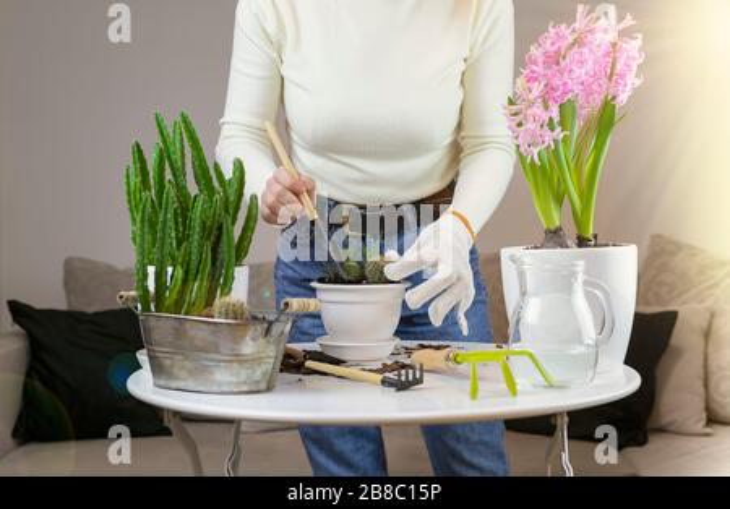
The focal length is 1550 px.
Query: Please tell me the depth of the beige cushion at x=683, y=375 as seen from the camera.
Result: Its depth is about 379 centimetres.
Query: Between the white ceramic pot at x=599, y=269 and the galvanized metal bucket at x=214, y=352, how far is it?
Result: I'd say 69 centimetres.
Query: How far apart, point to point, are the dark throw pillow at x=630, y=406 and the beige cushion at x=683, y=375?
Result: Just about 16 centimetres.
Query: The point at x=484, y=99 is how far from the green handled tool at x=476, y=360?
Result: roughly 69 centimetres
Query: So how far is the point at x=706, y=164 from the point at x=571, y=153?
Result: Around 198 centimetres.
